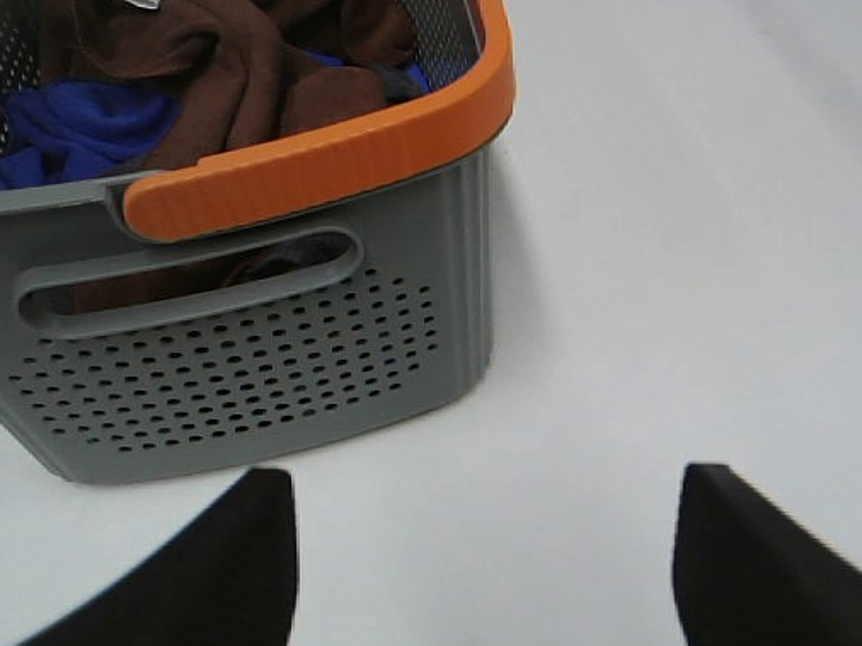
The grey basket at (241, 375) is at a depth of 35 cm.
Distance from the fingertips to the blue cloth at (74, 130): 42 cm.
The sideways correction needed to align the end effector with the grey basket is 10 cm left.
